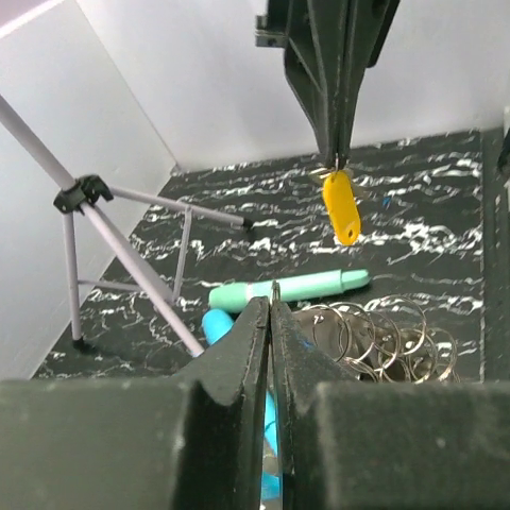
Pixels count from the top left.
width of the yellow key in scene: 1.7 centimeters
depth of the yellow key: 24.4 centimeters
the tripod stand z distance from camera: 49.3 centimeters
